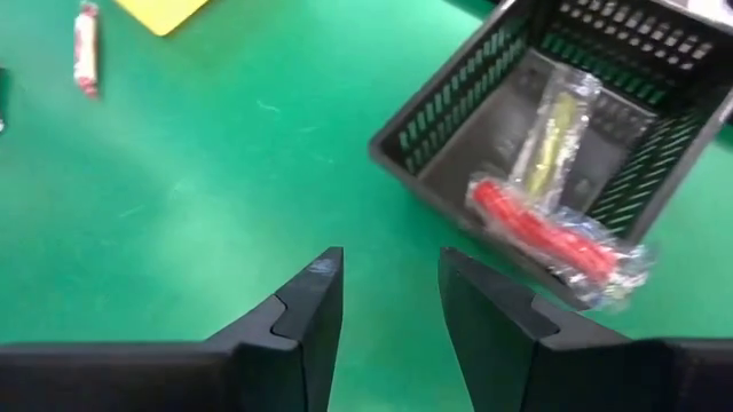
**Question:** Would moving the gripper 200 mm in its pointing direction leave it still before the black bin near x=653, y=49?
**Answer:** no

